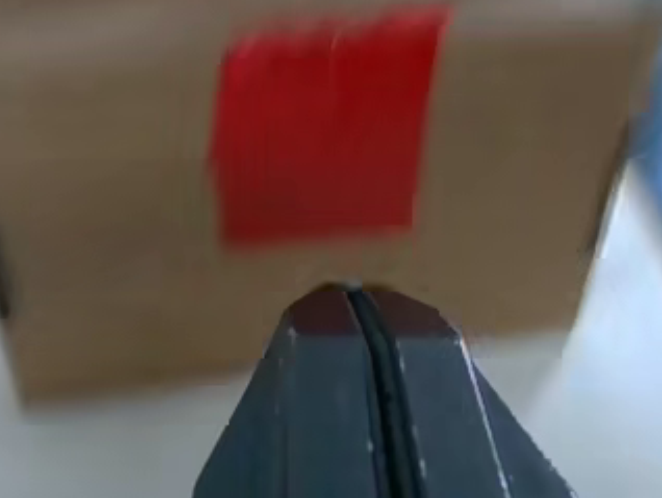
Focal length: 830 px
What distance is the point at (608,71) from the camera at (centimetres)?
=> about 15.3 cm
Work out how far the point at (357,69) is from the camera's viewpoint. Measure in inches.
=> about 5.4 in
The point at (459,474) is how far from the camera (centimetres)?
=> about 6.2 cm
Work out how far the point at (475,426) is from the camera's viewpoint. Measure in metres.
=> about 0.066 m
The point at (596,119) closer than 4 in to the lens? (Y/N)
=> N
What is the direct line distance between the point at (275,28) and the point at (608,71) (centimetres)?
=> about 6.2 cm
